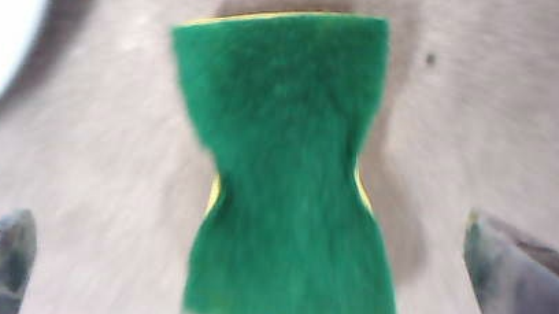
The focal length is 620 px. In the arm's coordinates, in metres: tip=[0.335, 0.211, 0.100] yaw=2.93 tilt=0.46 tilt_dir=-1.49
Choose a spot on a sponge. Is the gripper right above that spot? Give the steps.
Sponge: pixel (287, 170)
Spot straight below the gripper: (280, 201)
Offset right in the picture ~ 0.002 m
Offset up in the picture ~ 0.010 m
Picture right, in the arm's axes = (cos(yaw), sin(yaw)) = (cos(2.93), sin(2.93)) = (-0.978, 0.210)
Picture up, in the arm's axes = (-sin(yaw), cos(yaw)) = (-0.210, -0.978)
Move = offset right * picture right + offset up * picture up = 0.002 * (-0.978, 0.210) + 0.010 * (-0.210, -0.978) = (-0.004, -0.009) m
Goal = tip + move = (0.335, 0.211) + (-0.004, -0.009) = (0.331, 0.202) m
Distance to move = sqrt((-0.004)**2 + (-0.009)**2) = 0.010 m
Lined up (within 0.02 m)? 0.010 < 0.02, so yes
